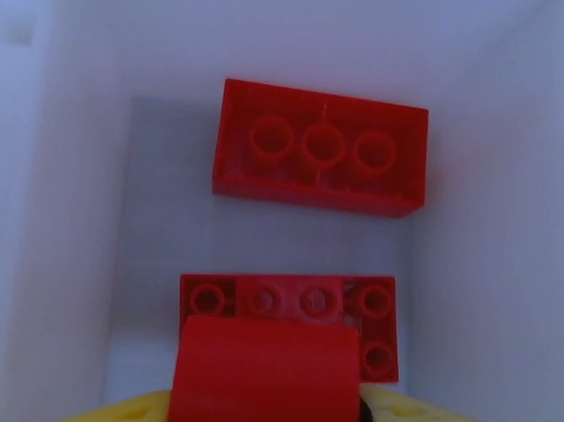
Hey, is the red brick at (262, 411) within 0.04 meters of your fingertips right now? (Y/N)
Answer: Y.
